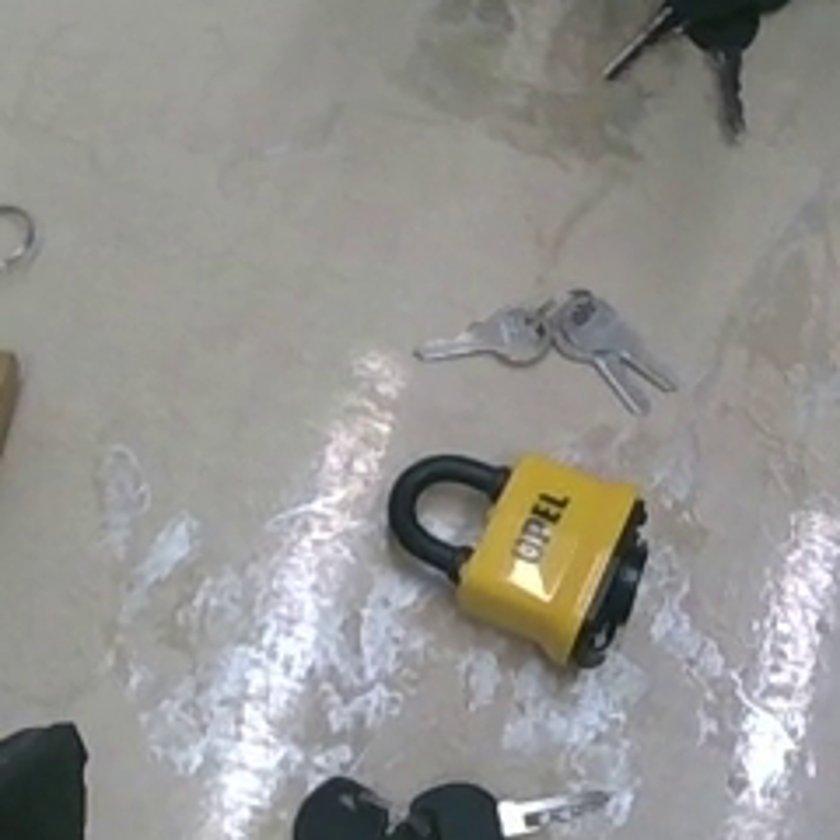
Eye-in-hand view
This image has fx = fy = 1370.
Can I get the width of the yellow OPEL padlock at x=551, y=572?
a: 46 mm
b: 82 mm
a
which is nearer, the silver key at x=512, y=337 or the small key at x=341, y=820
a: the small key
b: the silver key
a
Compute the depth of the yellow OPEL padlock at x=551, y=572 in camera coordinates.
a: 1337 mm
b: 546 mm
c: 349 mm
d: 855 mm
c
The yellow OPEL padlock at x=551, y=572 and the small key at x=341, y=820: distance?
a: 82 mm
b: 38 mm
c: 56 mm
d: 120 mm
a
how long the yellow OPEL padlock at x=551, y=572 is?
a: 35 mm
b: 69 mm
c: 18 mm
b
